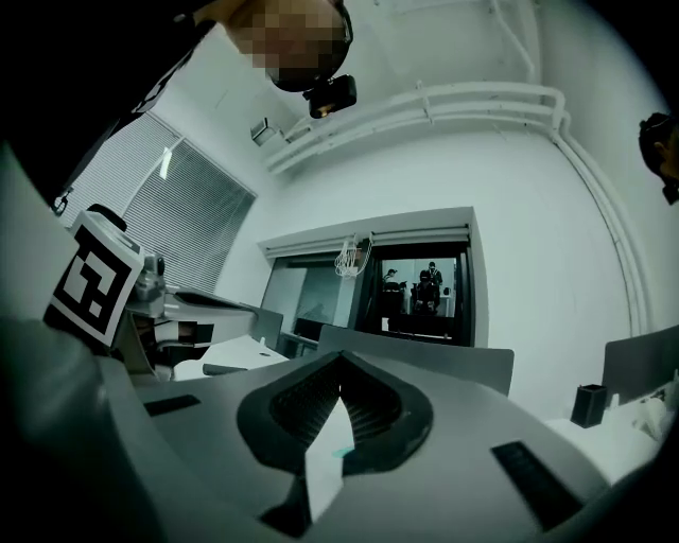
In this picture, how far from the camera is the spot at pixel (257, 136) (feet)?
~5.3 feet
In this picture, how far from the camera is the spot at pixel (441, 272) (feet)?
~3.6 feet
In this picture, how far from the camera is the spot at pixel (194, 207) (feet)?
~4.2 feet
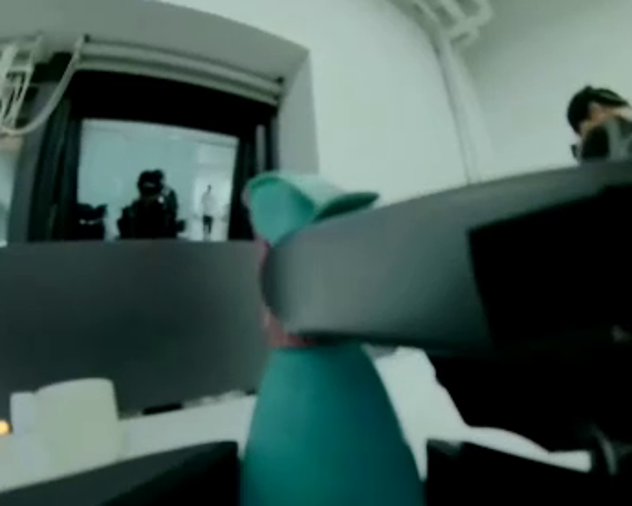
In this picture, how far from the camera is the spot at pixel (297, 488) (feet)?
~0.2 feet
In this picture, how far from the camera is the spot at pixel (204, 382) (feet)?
~1.2 feet
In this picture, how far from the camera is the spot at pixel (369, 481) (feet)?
~0.2 feet
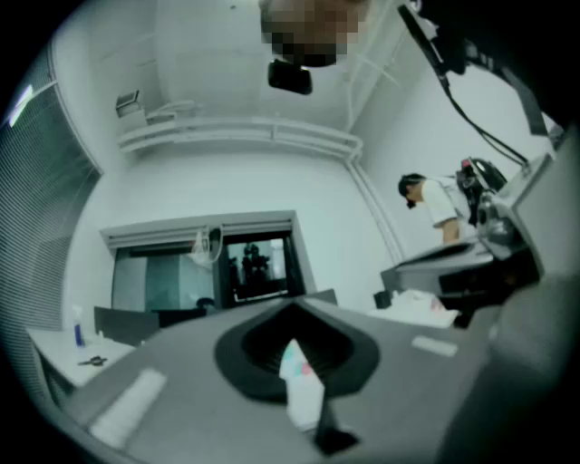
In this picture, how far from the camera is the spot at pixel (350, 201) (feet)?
~5.4 feet
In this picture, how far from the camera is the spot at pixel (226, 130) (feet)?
~4.2 feet
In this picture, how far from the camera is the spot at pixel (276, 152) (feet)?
~5.8 feet
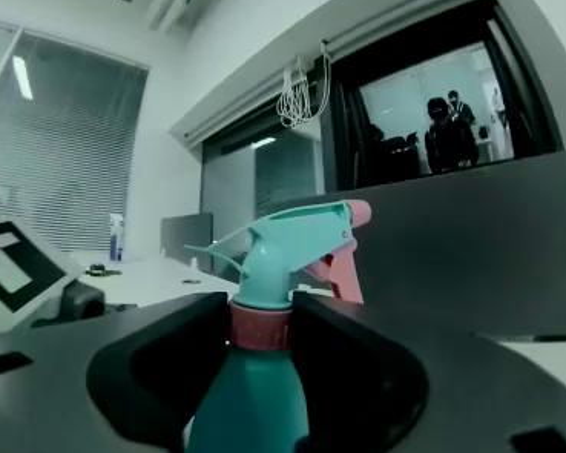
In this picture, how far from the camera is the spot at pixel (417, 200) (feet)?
~1.1 feet
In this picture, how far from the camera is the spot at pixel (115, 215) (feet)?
~3.3 feet
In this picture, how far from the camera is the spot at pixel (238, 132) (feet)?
~5.2 feet
